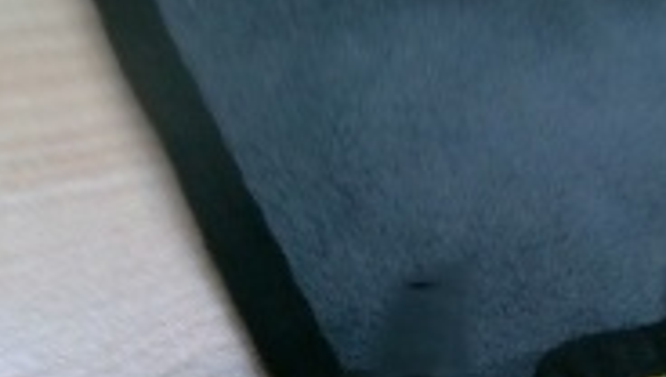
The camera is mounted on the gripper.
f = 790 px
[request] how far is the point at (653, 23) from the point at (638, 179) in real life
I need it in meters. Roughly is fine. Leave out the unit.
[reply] 0.05
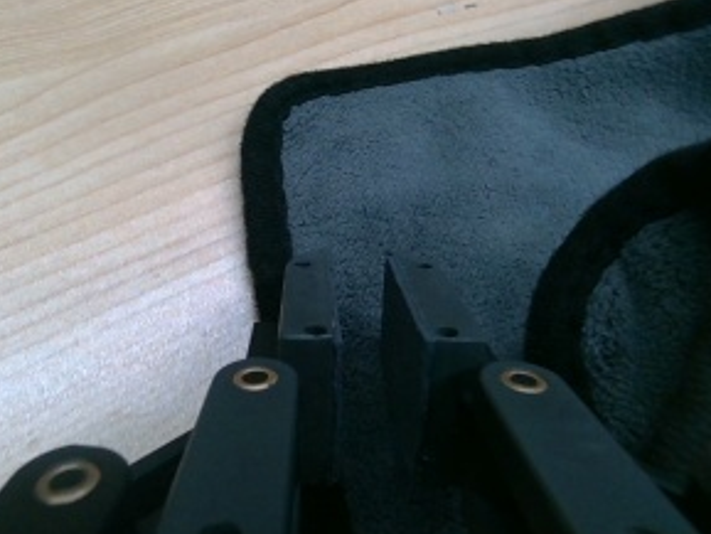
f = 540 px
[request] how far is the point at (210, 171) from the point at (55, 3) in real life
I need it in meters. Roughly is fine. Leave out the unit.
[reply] 0.08
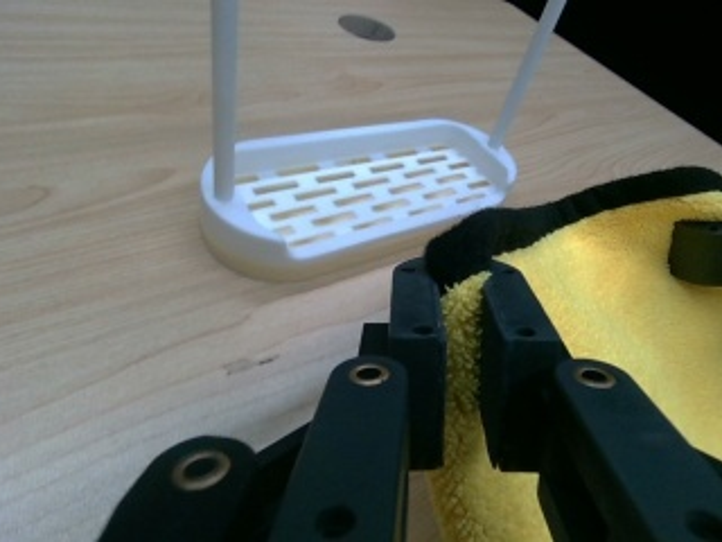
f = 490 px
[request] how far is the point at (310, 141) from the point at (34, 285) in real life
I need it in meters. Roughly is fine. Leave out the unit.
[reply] 0.13
